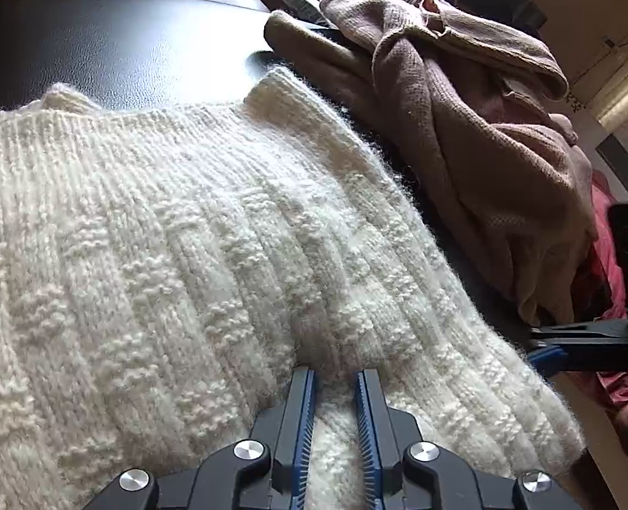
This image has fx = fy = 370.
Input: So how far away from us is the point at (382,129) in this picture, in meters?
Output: Roughly 0.331 m
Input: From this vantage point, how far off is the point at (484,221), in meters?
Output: Roughly 0.278 m
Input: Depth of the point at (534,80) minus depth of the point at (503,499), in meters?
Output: Roughly 0.260 m
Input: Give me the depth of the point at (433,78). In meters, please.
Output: Roughly 0.276 m
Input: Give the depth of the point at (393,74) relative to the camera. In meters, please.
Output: Roughly 0.286 m
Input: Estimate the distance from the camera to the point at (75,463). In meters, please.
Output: Roughly 0.067 m
